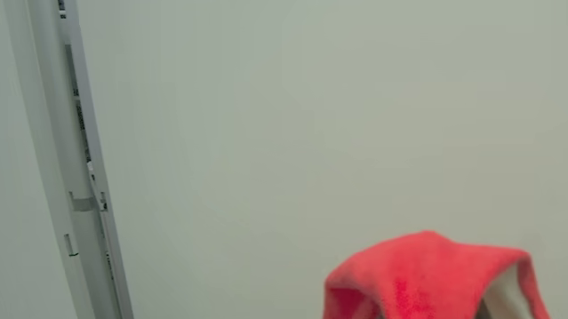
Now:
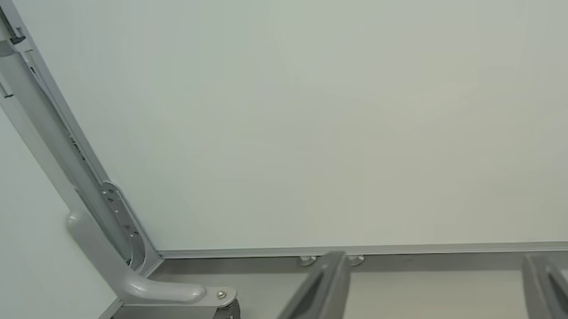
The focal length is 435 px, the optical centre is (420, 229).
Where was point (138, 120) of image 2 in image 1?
[180, 285]
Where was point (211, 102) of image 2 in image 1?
[252, 284]
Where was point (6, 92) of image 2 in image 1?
[72, 251]
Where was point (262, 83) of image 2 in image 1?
[303, 277]
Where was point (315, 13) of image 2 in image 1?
[364, 230]
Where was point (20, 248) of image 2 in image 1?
out of view
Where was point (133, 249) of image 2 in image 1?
out of view
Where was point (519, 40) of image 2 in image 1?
[545, 282]
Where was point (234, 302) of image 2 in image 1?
out of view
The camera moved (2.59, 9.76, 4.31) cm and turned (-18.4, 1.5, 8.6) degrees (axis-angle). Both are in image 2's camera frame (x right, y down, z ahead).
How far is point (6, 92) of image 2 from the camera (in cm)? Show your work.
Same point in image 1: (72, 251)
Lens distortion: too large to triangulate
Estimated depth ≈ 56.1 cm
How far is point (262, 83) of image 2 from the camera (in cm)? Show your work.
Same point in image 1: (303, 277)
Lens distortion: small
Corrected for the turn = (303, 277) rotated by (18.4, -1.5, -8.6) degrees = (287, 155)
Disparity in y = 155 - 83 = 72 px
Pixels from centre = 155 - 229 = -74 px
Depth = (focal length × move down - pixels from centre × move ahead) / disparity = (435 × 9.76 - (-74) × 4.31) / 72 = (4245.6 - (-318.94)) / 72 = 4564.54 / 72 = 63.4 cm
